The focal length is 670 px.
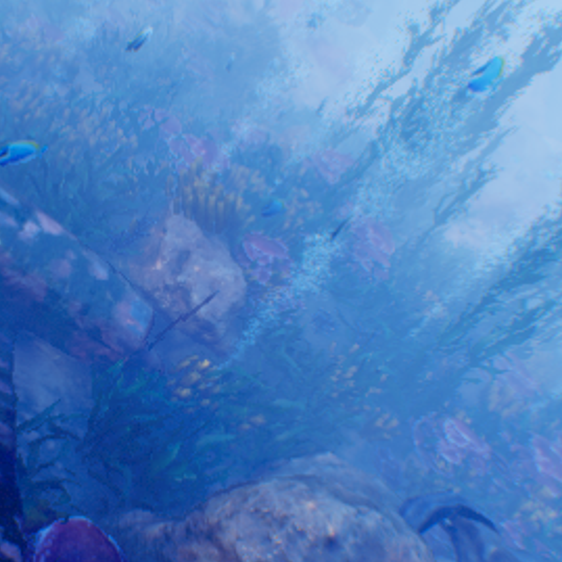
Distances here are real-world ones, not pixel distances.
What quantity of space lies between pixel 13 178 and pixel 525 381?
12.2 meters

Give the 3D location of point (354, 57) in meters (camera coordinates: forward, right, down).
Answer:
(32.41, 2.88, -9.91)

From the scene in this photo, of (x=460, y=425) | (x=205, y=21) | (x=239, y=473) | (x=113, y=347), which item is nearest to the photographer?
(x=113, y=347)

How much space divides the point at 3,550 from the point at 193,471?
4943 millimetres

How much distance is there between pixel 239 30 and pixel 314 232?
10842 millimetres

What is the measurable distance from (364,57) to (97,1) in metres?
16.5

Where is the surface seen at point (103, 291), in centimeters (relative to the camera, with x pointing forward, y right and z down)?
(895, -247, 15)

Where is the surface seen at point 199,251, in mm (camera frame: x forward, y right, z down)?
(11313, -1434, -474)

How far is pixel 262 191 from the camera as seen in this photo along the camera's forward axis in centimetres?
1490

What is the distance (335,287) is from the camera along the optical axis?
14.7 metres

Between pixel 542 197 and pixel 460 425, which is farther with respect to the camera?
pixel 542 197

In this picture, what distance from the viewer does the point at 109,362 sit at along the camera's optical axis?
920 cm

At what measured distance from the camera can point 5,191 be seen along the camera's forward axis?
8412 mm

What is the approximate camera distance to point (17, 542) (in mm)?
4080

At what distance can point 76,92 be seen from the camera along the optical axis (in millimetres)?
14954

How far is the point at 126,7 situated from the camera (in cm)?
2006

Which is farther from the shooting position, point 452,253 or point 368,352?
point 452,253

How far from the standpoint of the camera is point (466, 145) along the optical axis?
18199 mm

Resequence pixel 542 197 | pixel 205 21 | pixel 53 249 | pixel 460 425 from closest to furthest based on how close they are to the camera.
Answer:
pixel 53 249
pixel 460 425
pixel 205 21
pixel 542 197

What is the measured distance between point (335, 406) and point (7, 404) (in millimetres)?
7796

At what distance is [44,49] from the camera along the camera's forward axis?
14959 mm

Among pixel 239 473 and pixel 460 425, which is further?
pixel 460 425

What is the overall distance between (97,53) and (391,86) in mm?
20391
